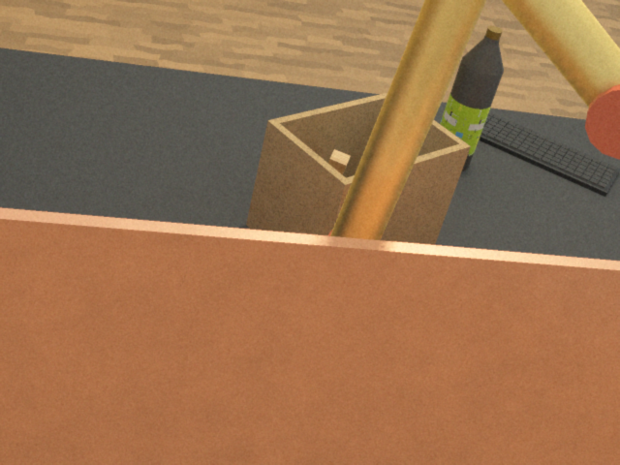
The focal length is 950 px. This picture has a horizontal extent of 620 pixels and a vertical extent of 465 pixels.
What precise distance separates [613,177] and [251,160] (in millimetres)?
824

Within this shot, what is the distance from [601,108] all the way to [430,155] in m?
0.529

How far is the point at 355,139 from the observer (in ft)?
5.756

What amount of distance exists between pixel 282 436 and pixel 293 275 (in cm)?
30.0

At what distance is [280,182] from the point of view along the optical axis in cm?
160.4

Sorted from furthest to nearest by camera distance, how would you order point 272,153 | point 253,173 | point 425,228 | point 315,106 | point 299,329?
1. point 315,106
2. point 253,173
3. point 425,228
4. point 272,153
5. point 299,329

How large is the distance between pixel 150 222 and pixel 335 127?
0.652 m

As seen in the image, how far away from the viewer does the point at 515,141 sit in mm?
2146

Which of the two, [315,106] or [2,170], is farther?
[315,106]

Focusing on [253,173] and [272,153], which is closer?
[272,153]

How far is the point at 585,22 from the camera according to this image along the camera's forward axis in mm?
1076

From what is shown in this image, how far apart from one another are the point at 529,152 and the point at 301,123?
0.705 meters

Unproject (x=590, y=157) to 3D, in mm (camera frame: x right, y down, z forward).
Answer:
(638, -171, 2161)

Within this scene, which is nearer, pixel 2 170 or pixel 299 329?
pixel 299 329

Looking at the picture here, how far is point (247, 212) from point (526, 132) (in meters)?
0.790

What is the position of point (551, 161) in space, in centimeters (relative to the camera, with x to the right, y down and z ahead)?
(53.7, -15.8, 210.9)

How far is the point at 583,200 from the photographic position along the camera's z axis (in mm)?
2036

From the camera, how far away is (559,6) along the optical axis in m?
1.066

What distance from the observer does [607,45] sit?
3.565 feet

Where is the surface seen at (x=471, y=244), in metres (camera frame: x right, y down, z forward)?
(0.308, 0.023, 1.813)

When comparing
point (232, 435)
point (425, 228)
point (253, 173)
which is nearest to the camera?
point (232, 435)

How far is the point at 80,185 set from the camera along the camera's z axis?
1.705 meters

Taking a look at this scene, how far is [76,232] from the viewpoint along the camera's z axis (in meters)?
1.085
